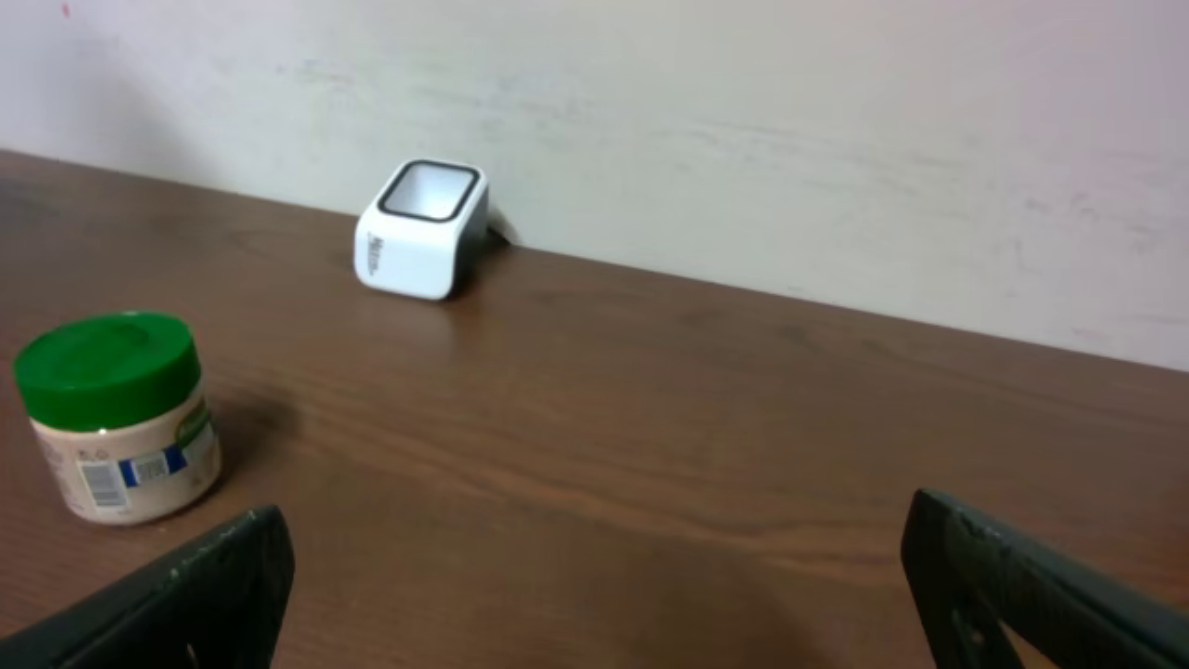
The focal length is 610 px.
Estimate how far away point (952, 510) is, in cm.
8.5
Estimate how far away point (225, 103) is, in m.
0.63
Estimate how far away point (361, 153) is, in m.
0.62
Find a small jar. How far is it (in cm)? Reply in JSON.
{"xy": [108, 372], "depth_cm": 25.3}
